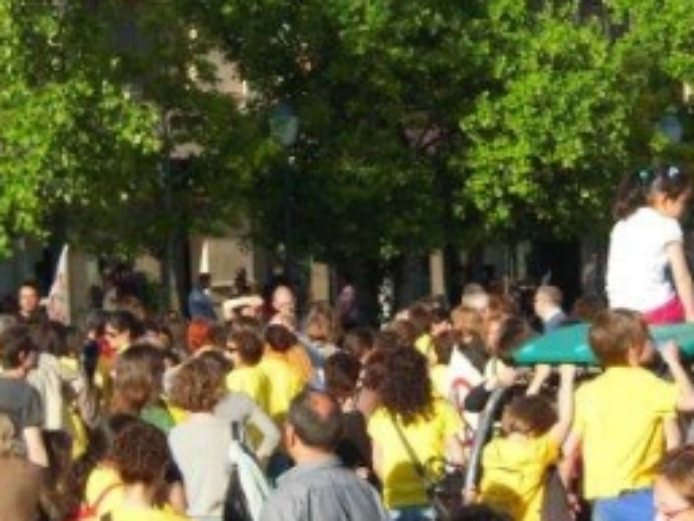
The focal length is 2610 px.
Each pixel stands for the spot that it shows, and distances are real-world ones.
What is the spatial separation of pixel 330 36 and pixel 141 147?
866 centimetres

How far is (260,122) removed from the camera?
36.8 meters

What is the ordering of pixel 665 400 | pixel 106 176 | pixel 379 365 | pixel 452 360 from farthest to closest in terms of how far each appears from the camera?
pixel 106 176
pixel 452 360
pixel 379 365
pixel 665 400

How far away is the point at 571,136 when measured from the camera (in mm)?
39889

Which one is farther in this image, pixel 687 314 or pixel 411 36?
pixel 411 36

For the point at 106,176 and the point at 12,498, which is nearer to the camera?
the point at 12,498

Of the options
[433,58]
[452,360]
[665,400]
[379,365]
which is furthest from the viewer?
[433,58]

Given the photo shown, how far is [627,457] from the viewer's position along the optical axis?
11.1 meters

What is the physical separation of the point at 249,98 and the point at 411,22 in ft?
9.85

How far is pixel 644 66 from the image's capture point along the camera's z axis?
162 feet

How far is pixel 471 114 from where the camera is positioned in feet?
129

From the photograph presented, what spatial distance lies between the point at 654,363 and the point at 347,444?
240cm

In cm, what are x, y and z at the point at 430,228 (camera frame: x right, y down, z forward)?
(126, -49, 3943)

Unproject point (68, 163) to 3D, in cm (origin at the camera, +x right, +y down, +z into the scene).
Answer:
(-305, -107, 2865)

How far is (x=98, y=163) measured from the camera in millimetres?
29459

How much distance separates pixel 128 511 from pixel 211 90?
2846 cm

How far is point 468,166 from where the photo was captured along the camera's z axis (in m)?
39.5

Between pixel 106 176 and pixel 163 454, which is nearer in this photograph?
pixel 163 454

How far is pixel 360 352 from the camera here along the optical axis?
17.8 m

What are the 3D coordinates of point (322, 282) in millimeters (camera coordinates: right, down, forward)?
(-434, 386, 46814)

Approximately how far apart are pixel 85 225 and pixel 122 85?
199 centimetres

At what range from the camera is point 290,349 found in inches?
623

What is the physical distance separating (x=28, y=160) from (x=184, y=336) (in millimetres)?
10431
